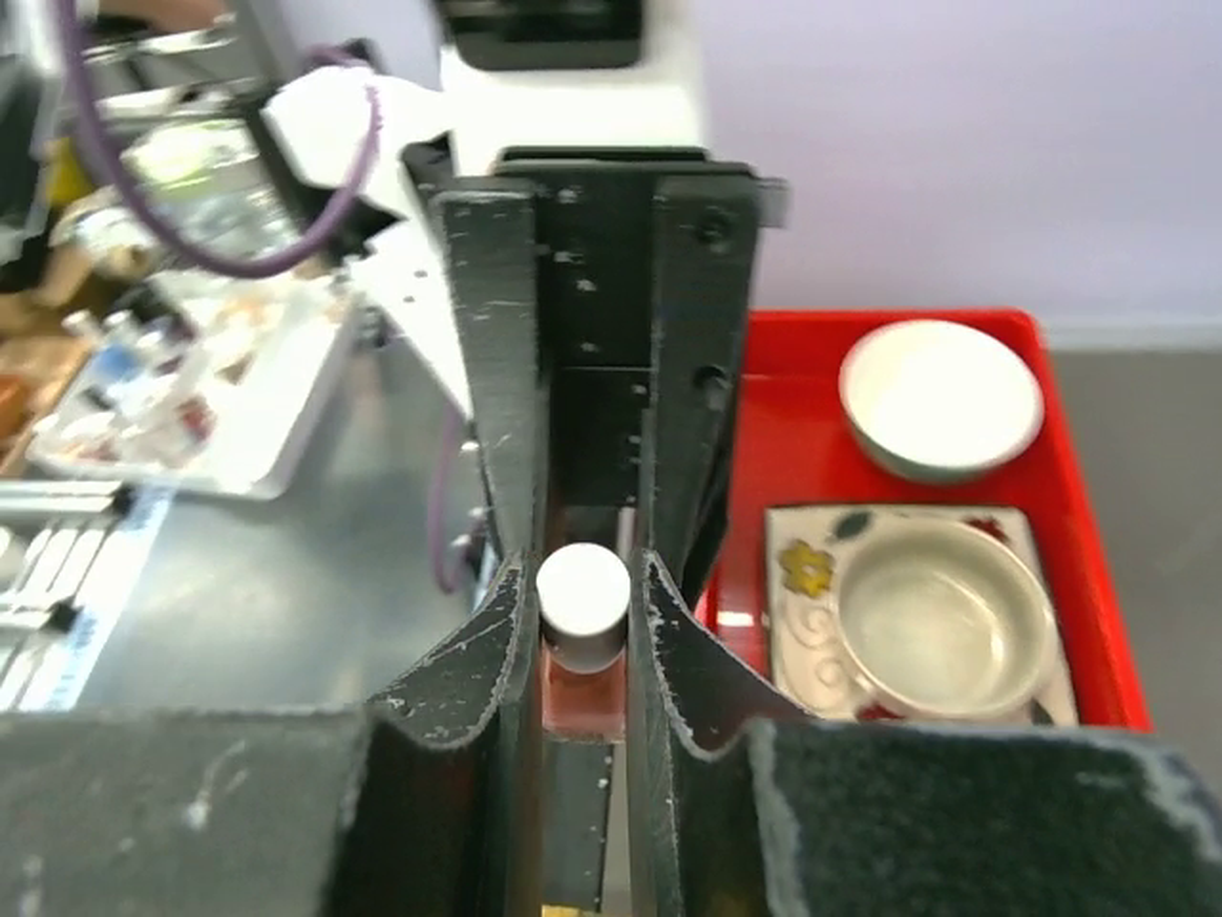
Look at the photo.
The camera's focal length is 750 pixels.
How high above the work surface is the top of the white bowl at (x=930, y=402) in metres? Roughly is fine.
Its top is 0.08m up.
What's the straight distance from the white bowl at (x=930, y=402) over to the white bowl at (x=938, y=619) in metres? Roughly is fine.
Best guess: 0.18m.
